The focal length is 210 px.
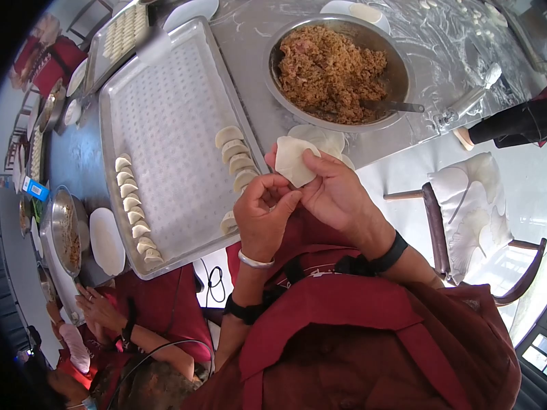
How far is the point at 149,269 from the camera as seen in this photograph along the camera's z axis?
0.438 metres

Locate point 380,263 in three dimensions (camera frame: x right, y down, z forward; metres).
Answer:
(0.150, 0.085, 0.264)

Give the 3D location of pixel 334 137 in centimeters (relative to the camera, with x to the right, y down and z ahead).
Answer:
(11.6, -13.0, 38.2)

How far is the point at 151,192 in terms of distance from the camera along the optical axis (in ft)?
1.458

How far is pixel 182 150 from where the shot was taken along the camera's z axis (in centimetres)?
42.7

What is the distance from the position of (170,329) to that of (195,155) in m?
0.501

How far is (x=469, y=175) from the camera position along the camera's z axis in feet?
1.485

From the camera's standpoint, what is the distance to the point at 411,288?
0.223 metres

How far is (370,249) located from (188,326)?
1.832ft

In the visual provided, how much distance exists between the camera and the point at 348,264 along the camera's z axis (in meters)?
0.284

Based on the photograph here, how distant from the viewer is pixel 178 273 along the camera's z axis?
58.8 cm

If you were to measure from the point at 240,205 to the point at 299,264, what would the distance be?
16.9cm

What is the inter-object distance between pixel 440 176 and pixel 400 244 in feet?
1.445

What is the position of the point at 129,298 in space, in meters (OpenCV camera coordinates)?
(-0.505, 0.313, 0.546)

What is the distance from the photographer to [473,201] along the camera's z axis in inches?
17.32

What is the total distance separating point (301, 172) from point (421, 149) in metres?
1.018

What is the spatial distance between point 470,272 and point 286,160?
685 mm

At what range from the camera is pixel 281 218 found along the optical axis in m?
0.272
